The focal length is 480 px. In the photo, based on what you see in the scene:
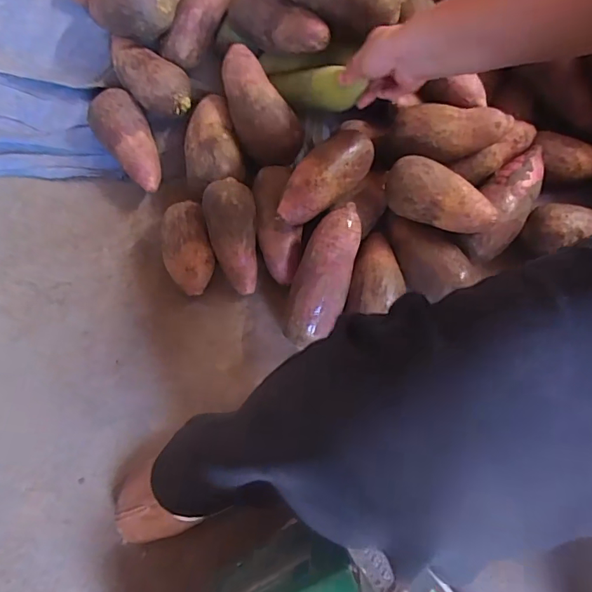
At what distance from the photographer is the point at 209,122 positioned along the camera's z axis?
0.65 m

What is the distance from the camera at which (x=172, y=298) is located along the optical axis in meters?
0.66

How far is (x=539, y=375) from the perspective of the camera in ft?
0.62

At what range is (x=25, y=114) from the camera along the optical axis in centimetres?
72.9

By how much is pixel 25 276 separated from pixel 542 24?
668mm

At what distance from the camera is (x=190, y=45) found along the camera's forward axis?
27.30 inches

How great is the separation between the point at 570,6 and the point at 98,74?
64.5 cm

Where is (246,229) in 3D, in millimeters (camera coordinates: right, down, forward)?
(-62, -82, 599)

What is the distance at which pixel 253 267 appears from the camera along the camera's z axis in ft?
2.07

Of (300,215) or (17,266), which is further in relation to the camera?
(17,266)

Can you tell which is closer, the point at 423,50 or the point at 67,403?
the point at 423,50

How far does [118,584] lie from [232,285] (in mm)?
389

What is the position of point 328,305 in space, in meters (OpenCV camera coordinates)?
(0.040, 0.011, 0.586)

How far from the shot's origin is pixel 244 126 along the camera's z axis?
647mm

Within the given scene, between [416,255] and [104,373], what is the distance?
0.44 m

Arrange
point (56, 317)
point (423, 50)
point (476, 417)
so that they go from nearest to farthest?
point (476, 417) → point (423, 50) → point (56, 317)

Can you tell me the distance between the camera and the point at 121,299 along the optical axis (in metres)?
0.66

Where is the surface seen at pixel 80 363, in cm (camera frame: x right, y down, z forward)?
(-28.7, 9.0, 64.4)

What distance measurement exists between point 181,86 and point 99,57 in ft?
0.59

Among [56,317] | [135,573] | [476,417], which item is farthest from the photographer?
[56,317]

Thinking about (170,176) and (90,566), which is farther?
(170,176)

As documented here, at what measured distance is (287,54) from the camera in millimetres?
673

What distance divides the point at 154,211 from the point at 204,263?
0.14 meters
